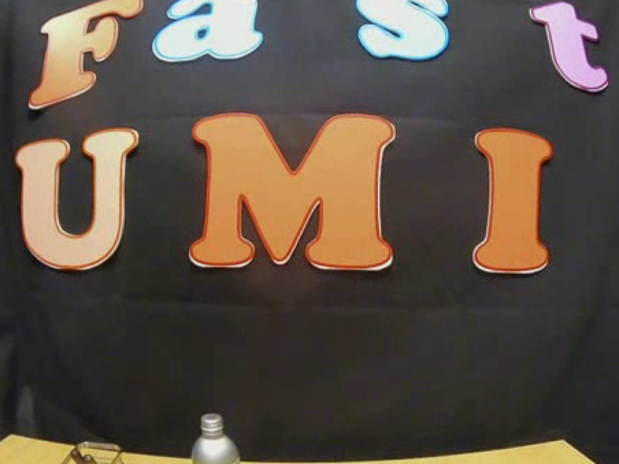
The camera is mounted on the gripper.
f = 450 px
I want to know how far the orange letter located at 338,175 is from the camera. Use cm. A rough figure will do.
75
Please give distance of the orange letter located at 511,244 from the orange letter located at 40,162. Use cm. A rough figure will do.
97
